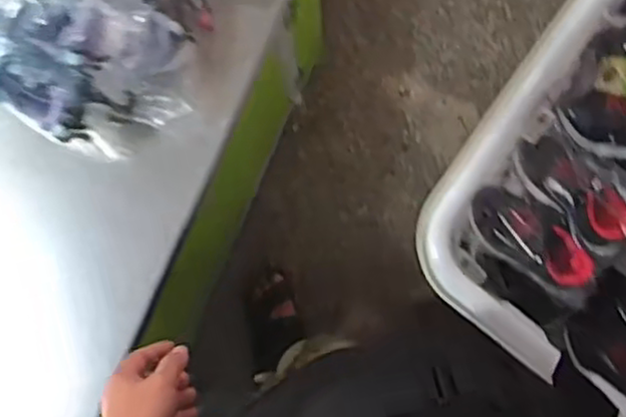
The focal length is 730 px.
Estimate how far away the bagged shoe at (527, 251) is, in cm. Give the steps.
Edge pixels: (472, 199), (595, 283)
True size across the view ≈ 20.5 cm
Apparent size = √((595 - 472)² + (283 - 199)²) = 149 px
Distance = focal length × true size / apparent size = 730 × 20.5 / 149 = 100.4 cm
